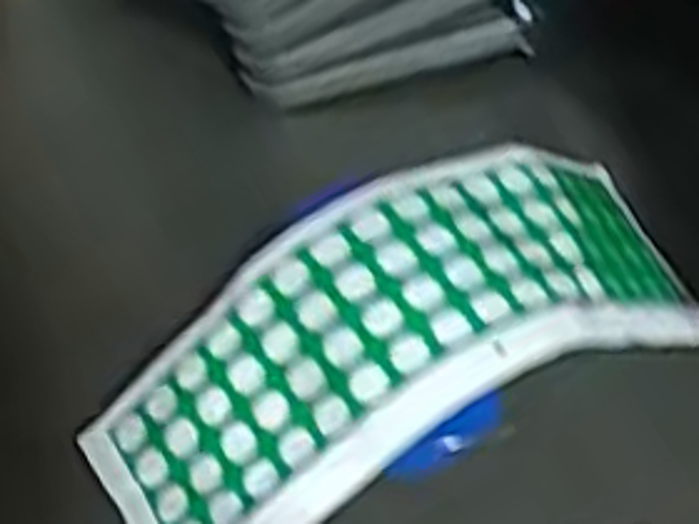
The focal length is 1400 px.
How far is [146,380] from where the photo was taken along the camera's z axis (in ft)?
1.28

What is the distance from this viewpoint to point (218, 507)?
36.7 centimetres

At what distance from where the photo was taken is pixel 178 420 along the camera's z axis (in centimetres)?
38.1

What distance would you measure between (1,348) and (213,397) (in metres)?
1.09

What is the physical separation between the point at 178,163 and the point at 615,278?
0.44 m

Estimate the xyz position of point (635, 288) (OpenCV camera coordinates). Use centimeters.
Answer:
(8.4, 0.8, 40.8)

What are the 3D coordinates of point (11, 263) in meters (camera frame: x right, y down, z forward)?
(-0.336, 0.002, 1.404)

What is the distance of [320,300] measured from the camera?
0.37 m

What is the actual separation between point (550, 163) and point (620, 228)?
0.03 metres

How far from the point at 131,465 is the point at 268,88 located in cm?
17.8

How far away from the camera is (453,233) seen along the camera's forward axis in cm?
38.0

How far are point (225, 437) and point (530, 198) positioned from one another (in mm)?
112

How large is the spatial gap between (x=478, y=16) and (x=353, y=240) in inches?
6.13

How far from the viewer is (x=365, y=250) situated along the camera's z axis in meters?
0.38

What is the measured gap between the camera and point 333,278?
371mm

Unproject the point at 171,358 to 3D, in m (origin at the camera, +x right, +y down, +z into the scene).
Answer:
(-0.049, 0.027, 0.389)

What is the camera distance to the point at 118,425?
0.39 metres

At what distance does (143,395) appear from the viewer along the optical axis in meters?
0.39
